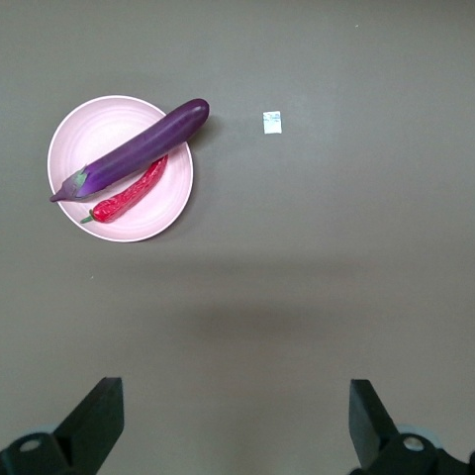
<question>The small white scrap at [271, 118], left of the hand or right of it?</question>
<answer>right</answer>
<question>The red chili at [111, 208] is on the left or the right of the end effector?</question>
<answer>left</answer>
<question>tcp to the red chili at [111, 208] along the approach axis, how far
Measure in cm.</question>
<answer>37.7 cm</answer>
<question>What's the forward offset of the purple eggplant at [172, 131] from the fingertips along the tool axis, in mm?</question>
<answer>331 mm</answer>
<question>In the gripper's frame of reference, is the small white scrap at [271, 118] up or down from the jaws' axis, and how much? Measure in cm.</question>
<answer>up by 20.3 cm</answer>
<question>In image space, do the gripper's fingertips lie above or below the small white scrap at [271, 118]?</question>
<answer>below</answer>
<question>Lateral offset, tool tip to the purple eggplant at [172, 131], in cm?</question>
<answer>left by 10.3 cm</answer>
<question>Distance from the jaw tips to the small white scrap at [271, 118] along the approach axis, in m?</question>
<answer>0.399 m</answer>
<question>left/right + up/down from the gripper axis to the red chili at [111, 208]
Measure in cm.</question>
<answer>left by 20.1 cm and up by 7.6 cm</answer>
